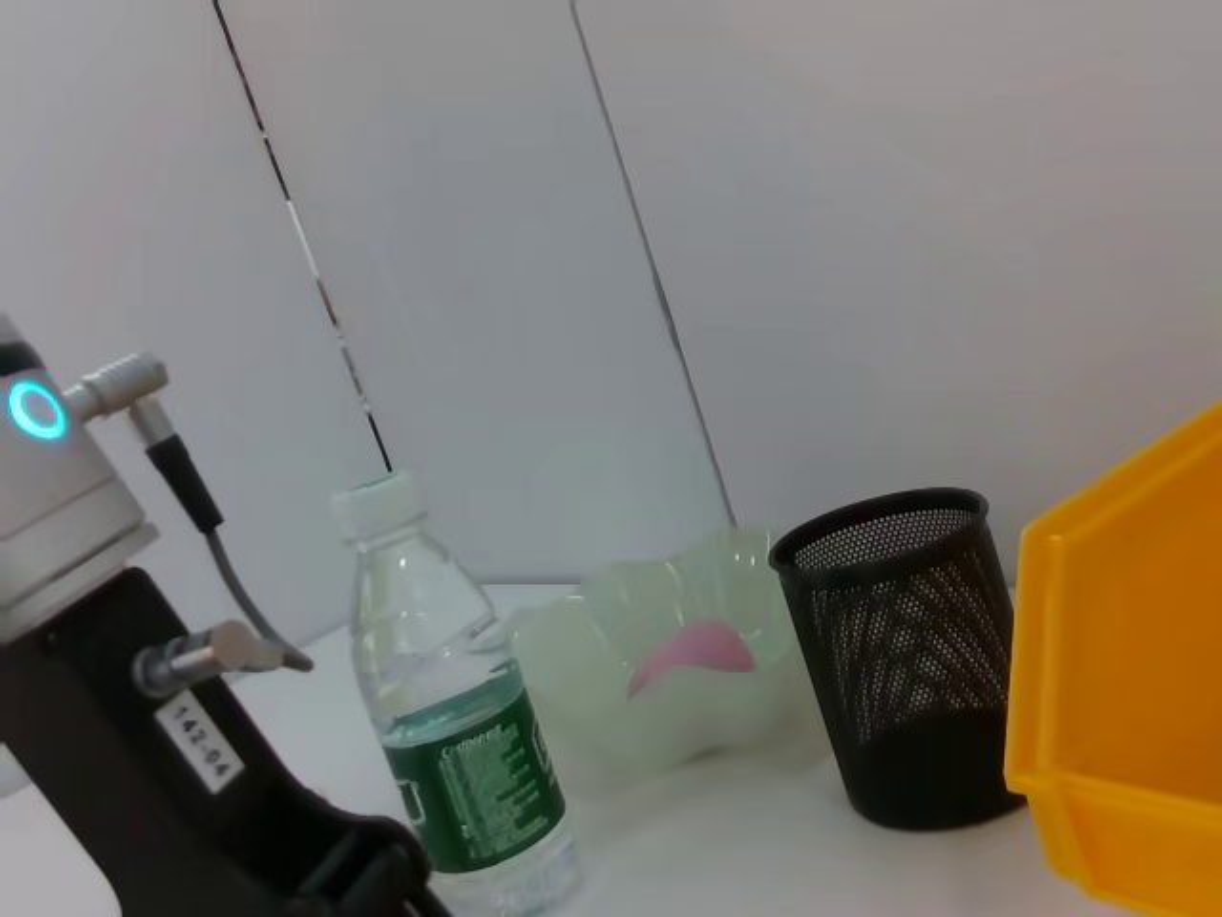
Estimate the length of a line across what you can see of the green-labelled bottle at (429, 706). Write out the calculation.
Actual span: about 5.7 cm
Edges: (375, 728), (519, 672)
Span in the image = sqrt((519 - 375)^2 + (728 - 672)^2) = 155 px
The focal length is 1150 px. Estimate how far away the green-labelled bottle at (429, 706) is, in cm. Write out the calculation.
Distance from the camera = focal length * actual span / span in the image = 1150 * 5.7 / 155 = 42.3 cm
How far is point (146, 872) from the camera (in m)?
0.33
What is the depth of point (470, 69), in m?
0.78
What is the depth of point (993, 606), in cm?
41.4
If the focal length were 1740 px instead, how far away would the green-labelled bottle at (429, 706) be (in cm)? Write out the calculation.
Distance from the camera = focal length * actual span / span in the image = 1740 * 5.7 / 155 = 64.0 cm
